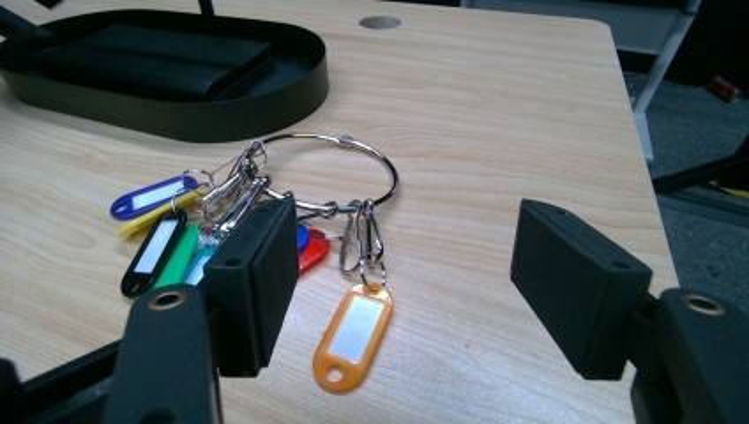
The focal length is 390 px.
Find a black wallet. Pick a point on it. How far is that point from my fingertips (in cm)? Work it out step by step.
Where the fingertips would meet: pixel (404, 234), depth ~ 11.2 cm
Black wallet: pixel (143, 62), depth ~ 31.2 cm
Forward = object depth - fingertip depth = 31.2 - 11.2 = 20.0 cm
Right of the fingertips ~ -19.7 cm
Down from the fingertips ~ -12.9 cm
Distance = sqrt(forward**2 + right**2 + down**2) = sqrt(20.0**2 + (-19.7)**2 + (-12.9)**2) = 30.9 cm
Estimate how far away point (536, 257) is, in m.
0.090
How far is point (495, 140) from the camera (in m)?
0.263
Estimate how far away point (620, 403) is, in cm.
13.7
